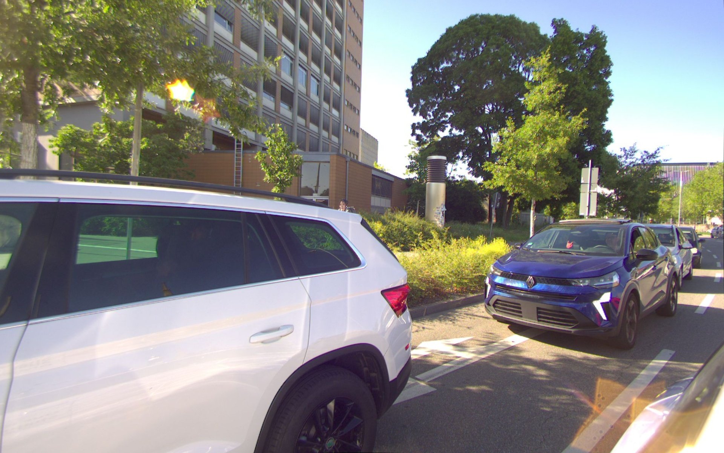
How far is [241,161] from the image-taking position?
24.1 meters

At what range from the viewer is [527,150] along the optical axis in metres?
10.3

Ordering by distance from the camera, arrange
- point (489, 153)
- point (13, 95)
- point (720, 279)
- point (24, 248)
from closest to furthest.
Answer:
point (24, 248), point (13, 95), point (720, 279), point (489, 153)

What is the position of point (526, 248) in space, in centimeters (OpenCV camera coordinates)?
(263, 39, 581)

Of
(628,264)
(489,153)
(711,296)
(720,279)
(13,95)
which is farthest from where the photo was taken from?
(489,153)

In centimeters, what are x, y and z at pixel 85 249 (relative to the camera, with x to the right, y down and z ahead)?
(-98, 10, 135)

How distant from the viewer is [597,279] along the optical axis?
14.6ft

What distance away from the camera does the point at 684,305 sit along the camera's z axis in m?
7.04

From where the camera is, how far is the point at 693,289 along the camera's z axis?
8910 millimetres

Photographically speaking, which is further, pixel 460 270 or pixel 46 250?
pixel 460 270

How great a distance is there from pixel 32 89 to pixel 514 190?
1117 cm

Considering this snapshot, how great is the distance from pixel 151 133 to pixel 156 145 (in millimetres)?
2403

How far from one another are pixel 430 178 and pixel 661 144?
20827 millimetres

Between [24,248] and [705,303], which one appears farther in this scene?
[705,303]

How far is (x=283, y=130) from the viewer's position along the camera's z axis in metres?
5.01

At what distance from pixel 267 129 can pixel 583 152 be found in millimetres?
33710

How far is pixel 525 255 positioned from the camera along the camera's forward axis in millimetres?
5299

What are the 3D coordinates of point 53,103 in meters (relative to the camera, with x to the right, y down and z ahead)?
(-3.42, -1.28, 4.22)

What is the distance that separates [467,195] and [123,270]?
41976 mm

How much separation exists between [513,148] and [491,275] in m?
6.83

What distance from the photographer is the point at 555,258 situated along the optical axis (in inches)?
193

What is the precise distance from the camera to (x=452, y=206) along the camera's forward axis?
43589 mm
